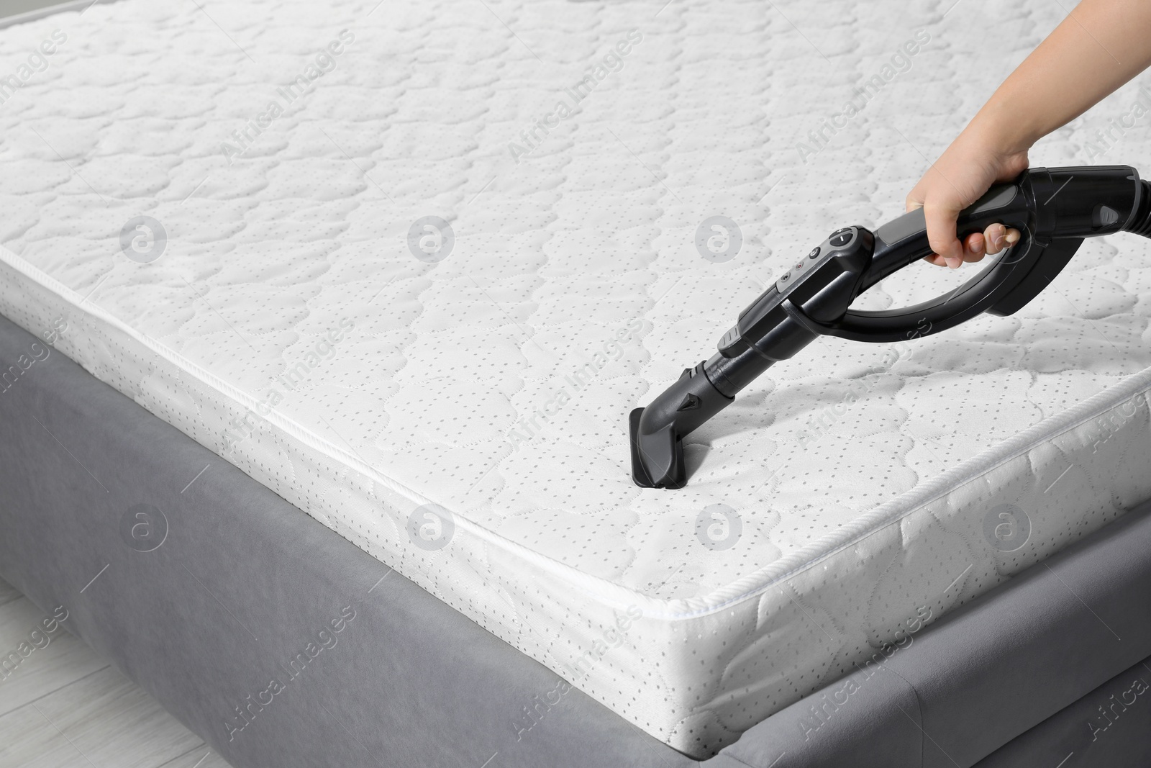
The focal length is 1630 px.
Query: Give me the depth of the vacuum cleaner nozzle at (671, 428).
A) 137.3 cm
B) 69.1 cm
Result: A
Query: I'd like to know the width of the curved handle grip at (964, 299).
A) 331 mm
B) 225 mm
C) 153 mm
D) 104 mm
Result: D
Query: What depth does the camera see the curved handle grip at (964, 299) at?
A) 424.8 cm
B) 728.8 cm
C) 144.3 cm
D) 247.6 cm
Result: C
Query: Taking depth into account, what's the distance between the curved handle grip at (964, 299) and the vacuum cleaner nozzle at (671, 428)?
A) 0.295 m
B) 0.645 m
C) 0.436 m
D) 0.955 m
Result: A
